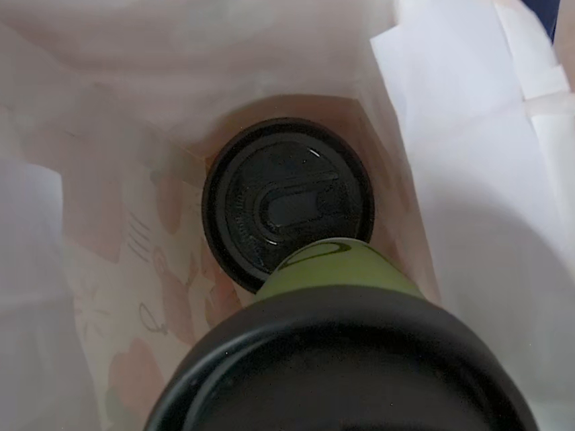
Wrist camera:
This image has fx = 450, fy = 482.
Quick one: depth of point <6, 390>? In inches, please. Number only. 4.6
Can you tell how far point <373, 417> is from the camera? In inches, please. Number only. 2.7
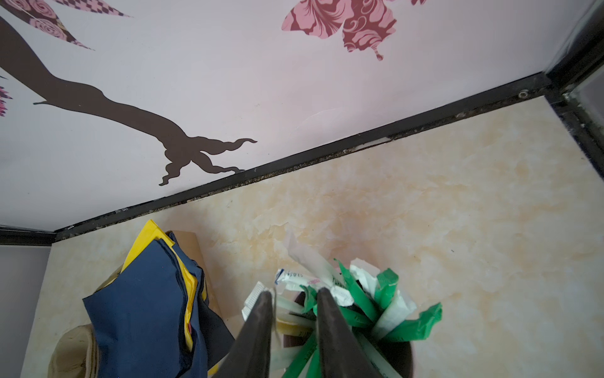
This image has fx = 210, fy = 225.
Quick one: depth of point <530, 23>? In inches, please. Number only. 10.5
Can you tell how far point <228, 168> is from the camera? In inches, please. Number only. 17.6
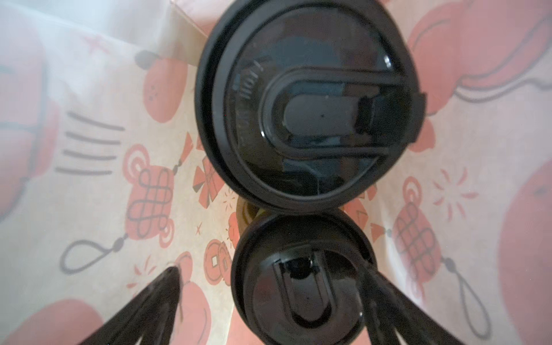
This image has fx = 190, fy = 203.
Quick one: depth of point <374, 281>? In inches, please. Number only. 3.2
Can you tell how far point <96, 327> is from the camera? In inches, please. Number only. 4.7
